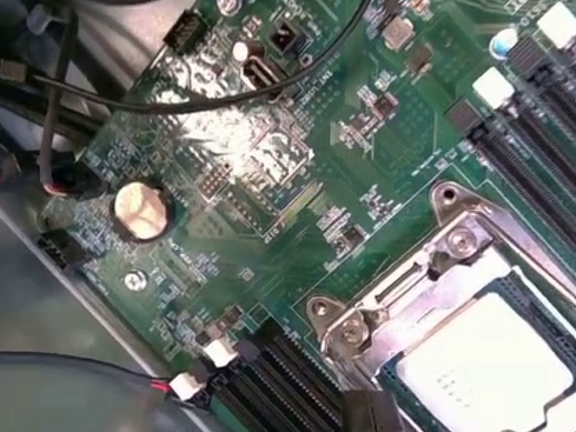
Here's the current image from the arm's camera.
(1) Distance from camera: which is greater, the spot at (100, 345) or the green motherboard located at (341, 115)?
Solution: spot at (100, 345)
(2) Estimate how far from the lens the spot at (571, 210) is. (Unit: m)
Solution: 0.148
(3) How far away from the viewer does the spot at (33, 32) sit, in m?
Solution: 0.205
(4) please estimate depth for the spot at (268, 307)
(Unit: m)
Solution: 0.187
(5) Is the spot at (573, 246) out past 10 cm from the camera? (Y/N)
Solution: Y.
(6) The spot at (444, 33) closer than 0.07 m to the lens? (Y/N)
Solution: N.
